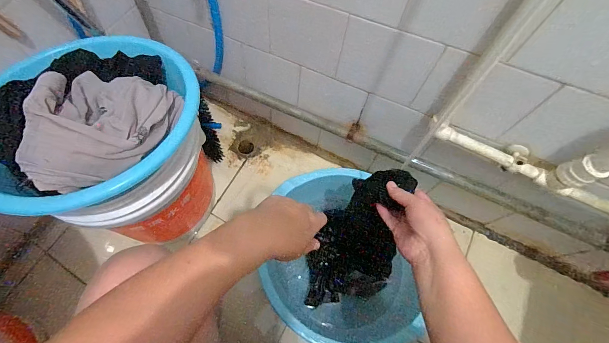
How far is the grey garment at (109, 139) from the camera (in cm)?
38.8
